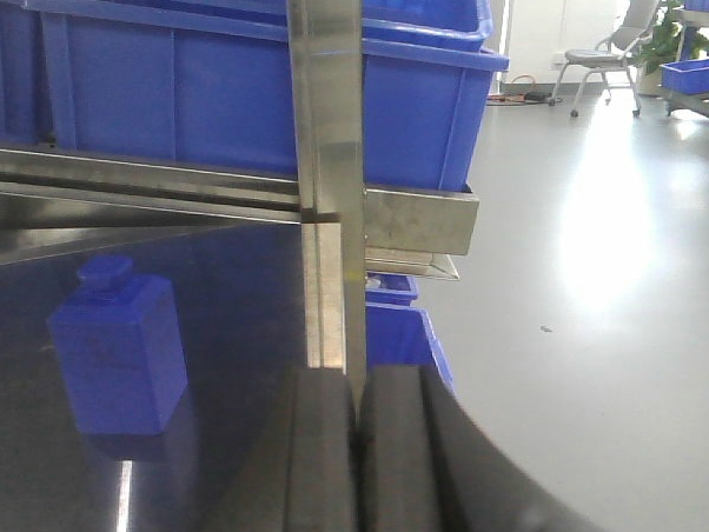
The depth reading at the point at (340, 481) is 0.08 m.
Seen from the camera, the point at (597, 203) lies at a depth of 2.50 m.
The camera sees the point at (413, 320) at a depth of 1.19 m.
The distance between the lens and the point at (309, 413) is 0.10 m.
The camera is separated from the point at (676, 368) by 1.47 m.
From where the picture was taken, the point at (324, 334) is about 0.40 m away.
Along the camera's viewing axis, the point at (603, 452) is 1.23 m out.
